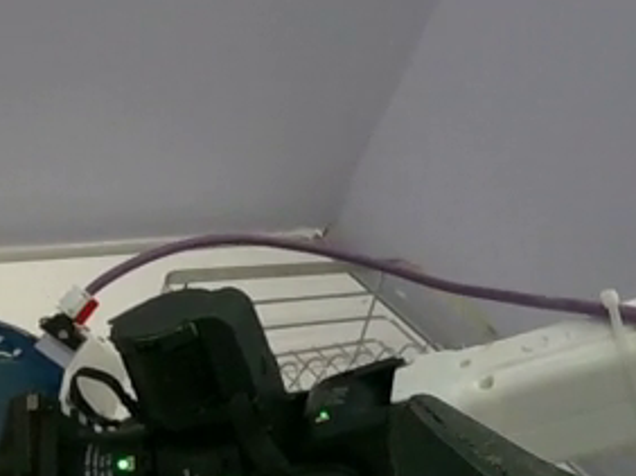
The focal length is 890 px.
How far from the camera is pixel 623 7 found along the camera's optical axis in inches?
35.98

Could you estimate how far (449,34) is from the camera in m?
1.05

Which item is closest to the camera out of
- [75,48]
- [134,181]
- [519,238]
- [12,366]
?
[12,366]

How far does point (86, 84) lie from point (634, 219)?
1.784ft

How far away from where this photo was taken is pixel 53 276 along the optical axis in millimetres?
827

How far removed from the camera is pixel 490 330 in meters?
1.02

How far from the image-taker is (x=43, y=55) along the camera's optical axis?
76.7 cm

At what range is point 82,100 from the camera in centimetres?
81.9

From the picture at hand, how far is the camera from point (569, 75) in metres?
0.95

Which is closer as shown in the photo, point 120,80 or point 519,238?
point 120,80

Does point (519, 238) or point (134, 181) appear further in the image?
point (519, 238)

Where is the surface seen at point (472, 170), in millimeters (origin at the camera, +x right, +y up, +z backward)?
(169, 74, -1039)

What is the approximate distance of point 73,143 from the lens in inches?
33.14

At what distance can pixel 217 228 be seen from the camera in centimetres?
105.0

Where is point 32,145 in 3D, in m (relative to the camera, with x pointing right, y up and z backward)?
(-0.269, 0.088, -0.813)

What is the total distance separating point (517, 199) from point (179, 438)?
0.63 m

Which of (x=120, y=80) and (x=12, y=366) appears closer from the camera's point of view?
(x=12, y=366)

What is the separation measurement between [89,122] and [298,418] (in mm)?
482

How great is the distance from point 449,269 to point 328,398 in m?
0.63

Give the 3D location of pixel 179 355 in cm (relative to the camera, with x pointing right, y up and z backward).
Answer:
(-6.9, -5.8, -42.9)

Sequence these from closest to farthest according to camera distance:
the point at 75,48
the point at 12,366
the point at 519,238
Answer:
1. the point at 12,366
2. the point at 75,48
3. the point at 519,238

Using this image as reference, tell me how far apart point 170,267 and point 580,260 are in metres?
0.42

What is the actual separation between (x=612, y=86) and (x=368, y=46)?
0.26 m
